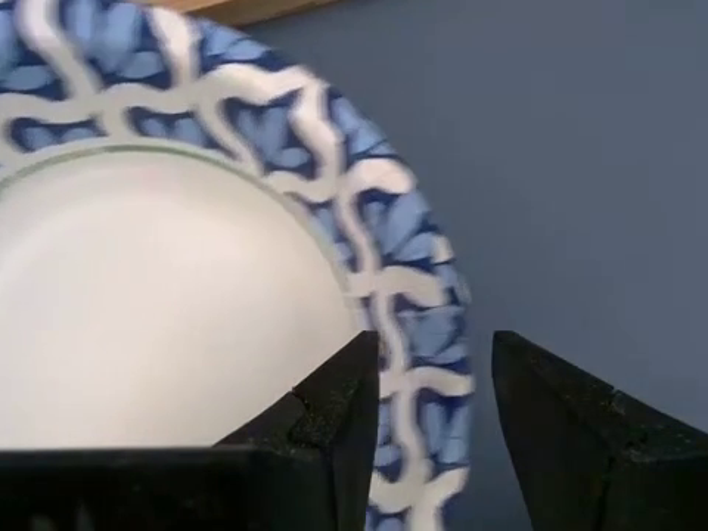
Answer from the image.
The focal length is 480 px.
What's the depth to the surface at (264,52) (centimetres)?
Answer: That's 11.6 centimeters.
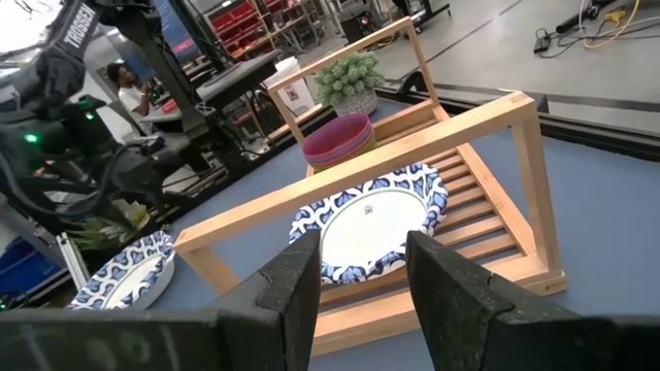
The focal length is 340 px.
What's the depth to the surface at (582,106) (centimetres)?
Answer: That's 199.6 centimeters.
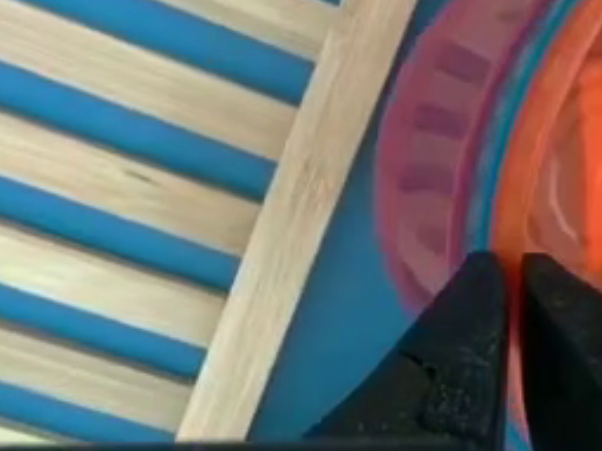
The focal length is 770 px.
What's the depth to the surface at (470,414) (centimetres)?
Answer: That's 6.3 centimeters.
